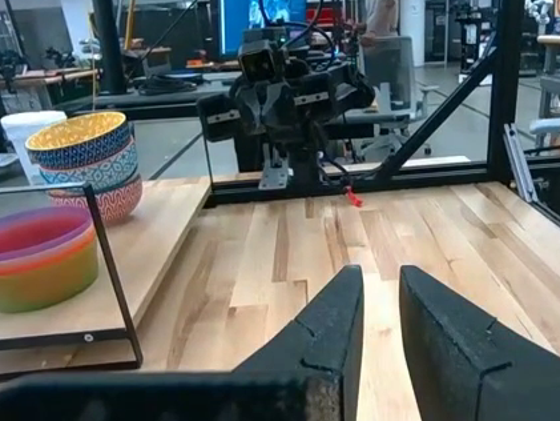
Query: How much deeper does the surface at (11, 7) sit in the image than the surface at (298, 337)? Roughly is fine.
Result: about 452 centimeters
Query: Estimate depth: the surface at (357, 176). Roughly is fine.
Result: about 83 centimeters
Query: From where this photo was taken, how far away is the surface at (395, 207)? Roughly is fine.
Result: about 70 centimeters
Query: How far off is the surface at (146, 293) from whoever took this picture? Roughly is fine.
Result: about 46 centimeters
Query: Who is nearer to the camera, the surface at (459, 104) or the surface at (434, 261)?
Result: the surface at (434, 261)
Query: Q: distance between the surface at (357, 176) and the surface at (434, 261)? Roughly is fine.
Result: about 33 centimeters
